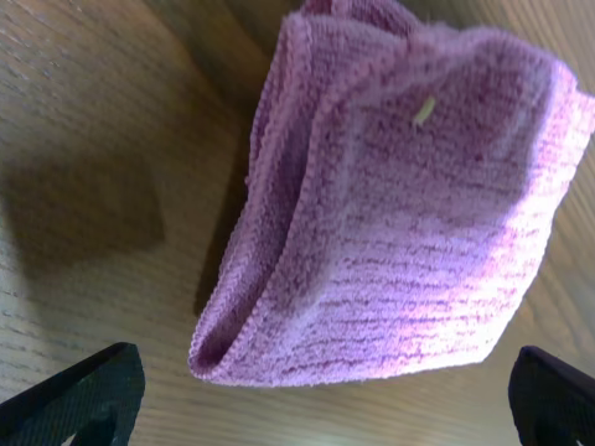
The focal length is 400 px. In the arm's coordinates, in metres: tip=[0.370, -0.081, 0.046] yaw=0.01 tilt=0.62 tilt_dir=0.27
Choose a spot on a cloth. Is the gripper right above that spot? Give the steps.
Cloth: at (387, 247)
Going straight down, the gripper lands at: (287, 335)
Offset right in the image ≈ 0.033 m
Offset up in the image ≈ 0.019 m
Image right, in the arm's axes = (cos(yaw), sin(yaw)) = (cos(0.01), sin(0.01)) = (1.000, 0.010)
Image up, in the arm's axes = (-sin(yaw), cos(yaw)) = (-0.010, 1.000)
Move = offset right × image right + offset up × image up = 0.033 × (1.000, 0.010) + 0.019 × (-0.010, 1.000) = (0.033, 0.019) m
Target = tip + move = (0.370, -0.081) + (0.033, 0.019) = (0.403, -0.062) m
Distance to move = √(0.033² + 0.019²) = 0.038 m
Lined up (within 0.02 m)? 0.038 ≥ 0.02, so no
